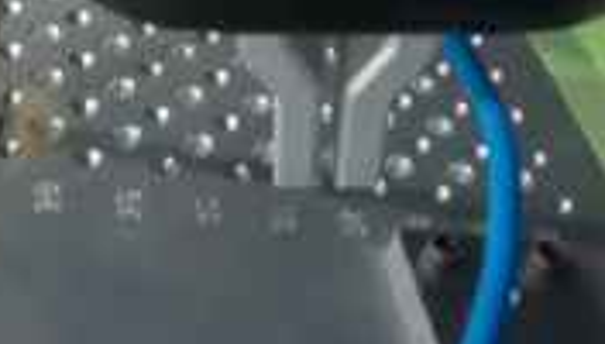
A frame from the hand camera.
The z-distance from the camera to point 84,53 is 11.5 inches.
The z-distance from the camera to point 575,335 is 10.6 inches.
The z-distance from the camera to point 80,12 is 12.0 inches.
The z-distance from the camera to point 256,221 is 10.4 inches.
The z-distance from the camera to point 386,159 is 11.8 inches.
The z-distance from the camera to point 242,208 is 10.5 inches.
